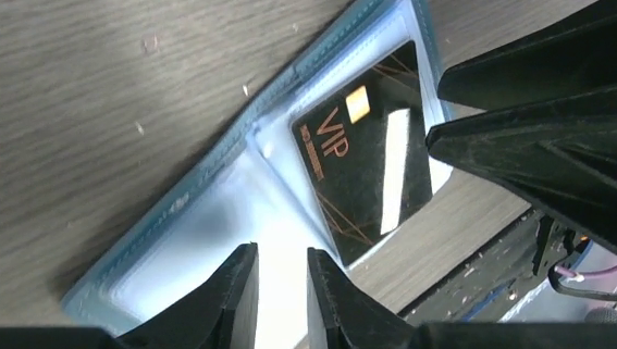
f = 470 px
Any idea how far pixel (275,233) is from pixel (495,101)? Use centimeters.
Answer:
approx 9.6cm
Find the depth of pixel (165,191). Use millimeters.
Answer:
About 141mm.
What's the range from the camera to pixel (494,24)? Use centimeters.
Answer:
The depth is 21.8cm.
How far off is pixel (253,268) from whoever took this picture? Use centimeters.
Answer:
12.3cm.
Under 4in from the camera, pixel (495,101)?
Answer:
no
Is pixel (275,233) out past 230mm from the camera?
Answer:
no
